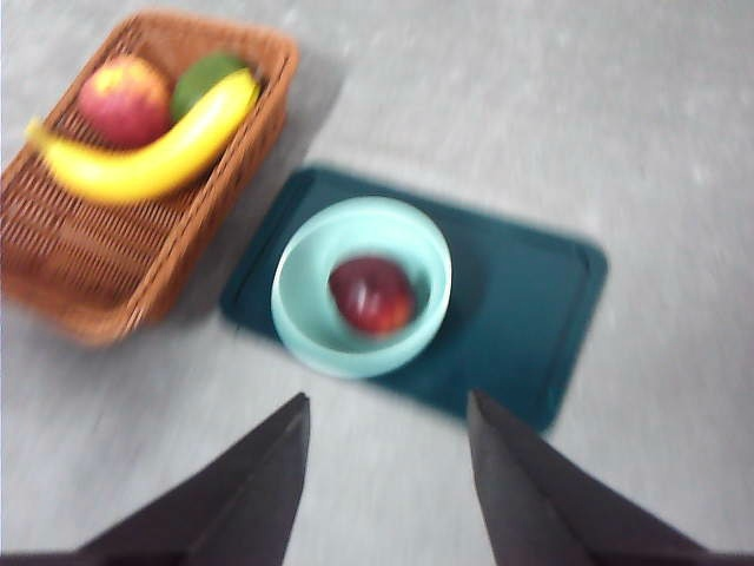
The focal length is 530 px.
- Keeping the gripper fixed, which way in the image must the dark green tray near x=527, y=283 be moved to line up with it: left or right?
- left
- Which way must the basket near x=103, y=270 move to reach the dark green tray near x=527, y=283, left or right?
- right
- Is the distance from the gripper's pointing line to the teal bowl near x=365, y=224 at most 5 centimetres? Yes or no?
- yes
